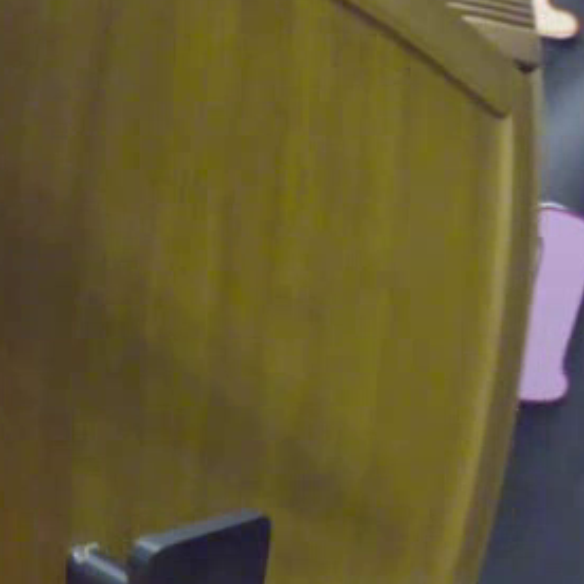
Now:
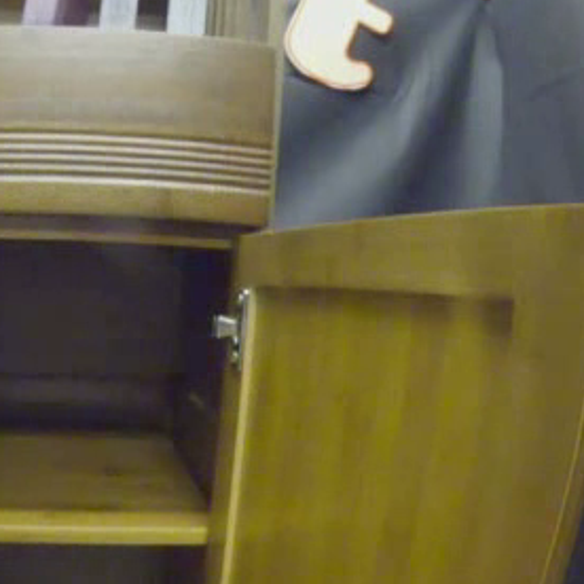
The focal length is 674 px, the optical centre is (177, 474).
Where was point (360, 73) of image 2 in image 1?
[565, 22]
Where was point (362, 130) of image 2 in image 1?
[578, 77]
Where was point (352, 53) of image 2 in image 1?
[554, 2]
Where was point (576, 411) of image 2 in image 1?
moved
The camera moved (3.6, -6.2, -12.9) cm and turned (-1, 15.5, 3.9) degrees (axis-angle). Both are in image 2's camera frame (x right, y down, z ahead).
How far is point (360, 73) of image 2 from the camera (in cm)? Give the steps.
Match in image 1: (565, 22)
Lens distortion: too large to triangulate
Depth by eye ≈ 88.3 cm
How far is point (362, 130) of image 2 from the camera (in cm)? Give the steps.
Match in image 1: (578, 77)
Lens distortion: too large to triangulate
Depth by eye ≈ 92.0 cm
